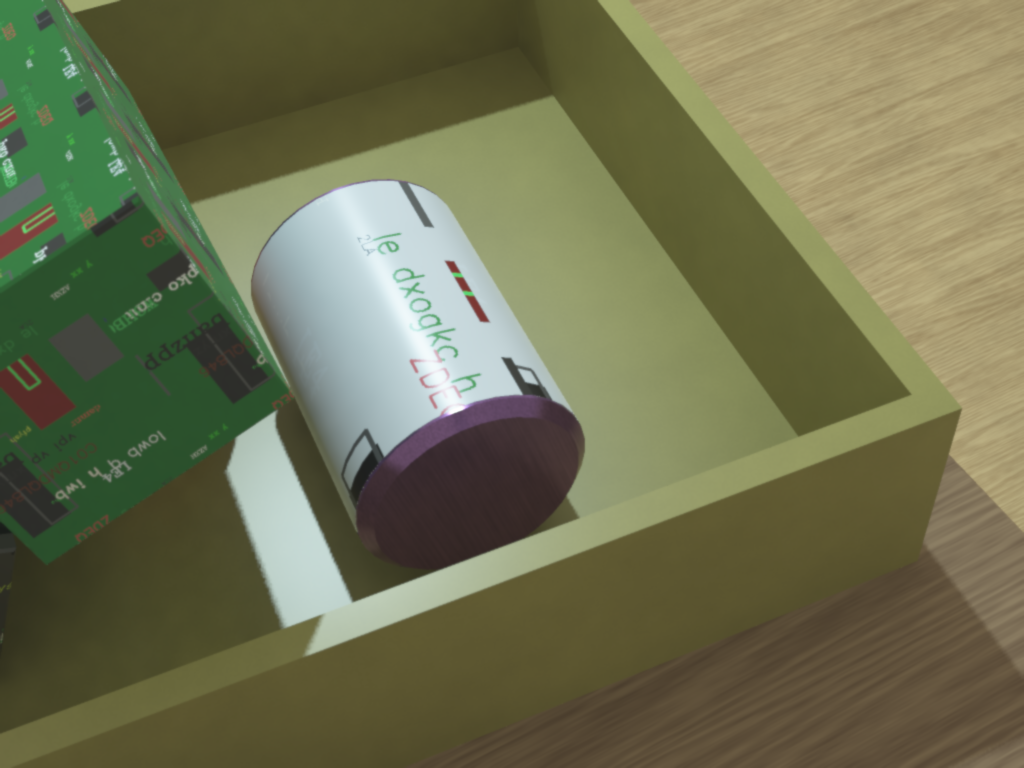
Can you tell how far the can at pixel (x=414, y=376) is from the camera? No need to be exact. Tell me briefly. The distance from the camera to the can at pixel (x=414, y=376) is 46cm.
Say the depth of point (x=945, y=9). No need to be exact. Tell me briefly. From the viewpoint of this photo, point (x=945, y=9) is 191cm away.
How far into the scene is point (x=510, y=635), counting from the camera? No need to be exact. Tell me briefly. The camera sees point (x=510, y=635) at a depth of 44cm.
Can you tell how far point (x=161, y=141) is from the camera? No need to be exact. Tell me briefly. Measured from the camera, point (x=161, y=141) is 64cm away.
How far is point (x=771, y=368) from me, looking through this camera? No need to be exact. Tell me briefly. From the lens, point (x=771, y=368) is about 54cm away.
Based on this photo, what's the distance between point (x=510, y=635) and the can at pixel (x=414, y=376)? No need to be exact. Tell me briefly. The distance separating point (x=510, y=635) and the can at pixel (x=414, y=376) is roughly 8cm.
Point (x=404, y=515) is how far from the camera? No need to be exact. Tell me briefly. The range from the camera to point (x=404, y=515) is 47cm.
